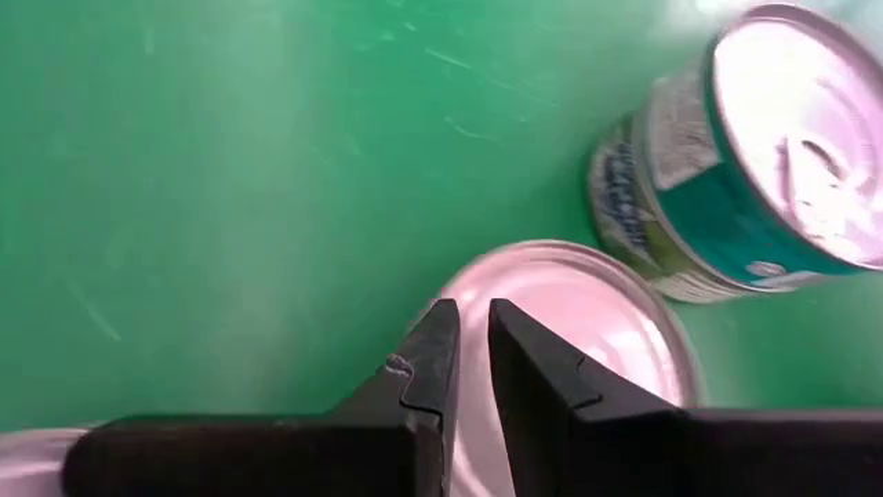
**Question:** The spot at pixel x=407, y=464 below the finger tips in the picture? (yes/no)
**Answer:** Yes.

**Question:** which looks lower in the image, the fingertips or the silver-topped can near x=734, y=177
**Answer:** The fingertips are lower in the image.

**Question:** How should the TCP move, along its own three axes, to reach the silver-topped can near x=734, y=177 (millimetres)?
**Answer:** The hand-frame displacement from the fingertips to the silver-topped can near x=734, y=177 is 67 millimetres to the right, 31 millimetres up and 20 millimetres forward.

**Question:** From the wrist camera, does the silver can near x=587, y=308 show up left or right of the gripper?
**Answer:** Aligning the TCP with the silver can near x=587, y=308 requires a shift to the right.

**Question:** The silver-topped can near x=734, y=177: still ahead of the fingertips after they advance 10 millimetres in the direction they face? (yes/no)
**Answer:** Yes.

